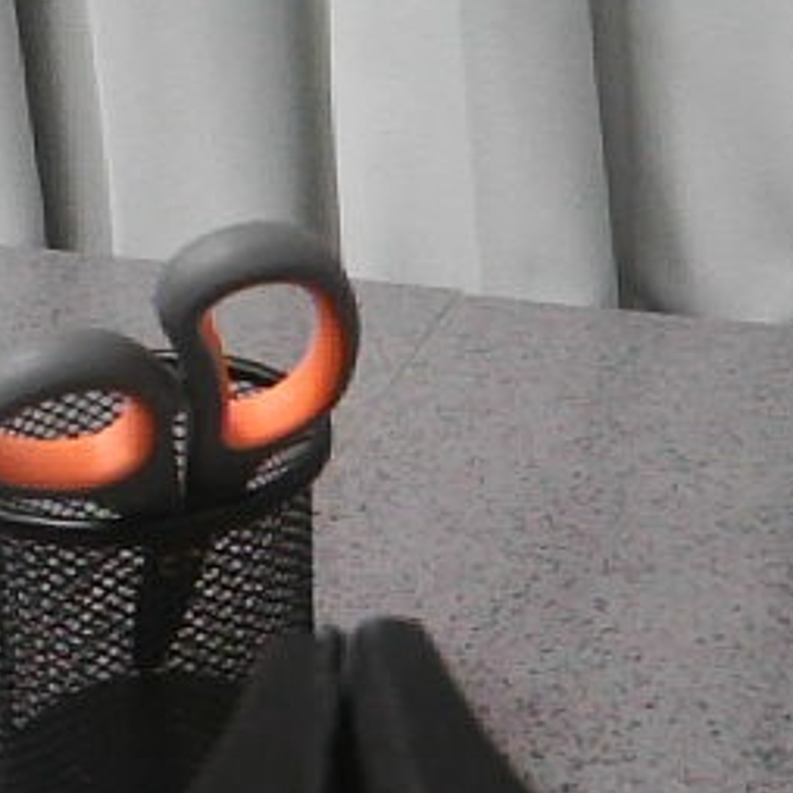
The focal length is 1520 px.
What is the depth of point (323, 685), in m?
0.10
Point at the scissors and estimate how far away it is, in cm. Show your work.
Position in the image: (129, 423)
Endpoints: (13, 495), (352, 289)
Size in the image = √((352 - 13)² + (495 - 289)²) = 397 px
Physical size ≈ 7.3 cm
Depth = focal length · physical size / size in the image = 1520 · 7.3 / 397 = 27.9 cm
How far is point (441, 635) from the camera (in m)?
0.44
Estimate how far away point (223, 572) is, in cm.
31.7
